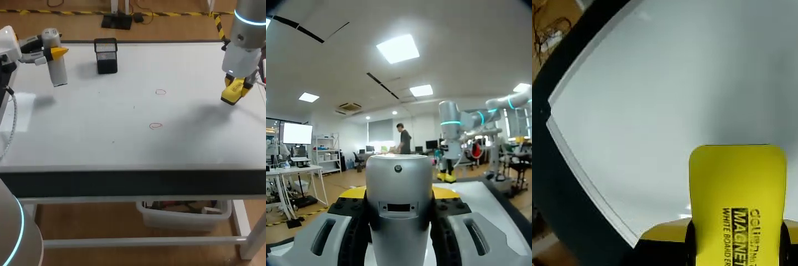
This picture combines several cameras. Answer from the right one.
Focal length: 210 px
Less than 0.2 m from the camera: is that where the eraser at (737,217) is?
Yes.
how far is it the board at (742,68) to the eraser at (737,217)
~0.140 m.
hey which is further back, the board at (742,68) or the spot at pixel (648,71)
The spot at pixel (648,71).
